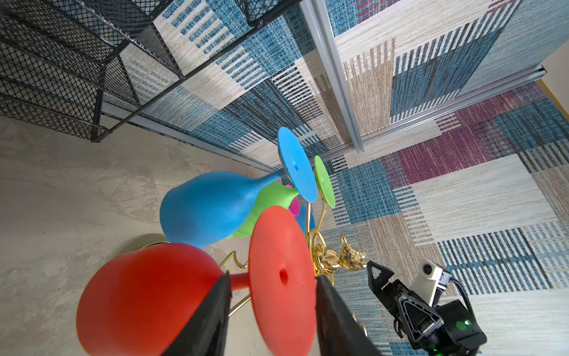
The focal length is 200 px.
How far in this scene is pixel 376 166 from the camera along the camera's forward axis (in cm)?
83.4

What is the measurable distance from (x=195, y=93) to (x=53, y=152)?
0.802ft

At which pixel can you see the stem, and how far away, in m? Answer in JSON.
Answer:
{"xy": [239, 279], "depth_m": 0.129}

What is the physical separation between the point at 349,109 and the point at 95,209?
55.0cm

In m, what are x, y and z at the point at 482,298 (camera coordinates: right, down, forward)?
(0.655, 0.368, 0.623)

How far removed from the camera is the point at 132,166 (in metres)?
0.37

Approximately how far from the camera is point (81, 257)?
0.27 metres

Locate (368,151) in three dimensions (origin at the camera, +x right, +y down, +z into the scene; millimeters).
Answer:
(411, -83, 858)

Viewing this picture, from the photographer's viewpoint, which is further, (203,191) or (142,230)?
(142,230)

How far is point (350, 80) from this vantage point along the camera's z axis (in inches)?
19.76

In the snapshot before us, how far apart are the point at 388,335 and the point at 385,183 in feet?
1.72

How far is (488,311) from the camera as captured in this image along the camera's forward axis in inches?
24.10

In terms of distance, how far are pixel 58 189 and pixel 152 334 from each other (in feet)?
0.88

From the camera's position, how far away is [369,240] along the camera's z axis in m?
0.80

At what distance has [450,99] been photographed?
28.16 inches

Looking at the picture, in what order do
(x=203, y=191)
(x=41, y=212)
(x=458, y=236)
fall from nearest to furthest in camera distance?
1. (x=203, y=191)
2. (x=41, y=212)
3. (x=458, y=236)

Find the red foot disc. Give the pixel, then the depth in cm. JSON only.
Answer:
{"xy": [281, 277], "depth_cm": 12.0}

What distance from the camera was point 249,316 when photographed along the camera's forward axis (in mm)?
500

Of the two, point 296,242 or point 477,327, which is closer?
point 296,242
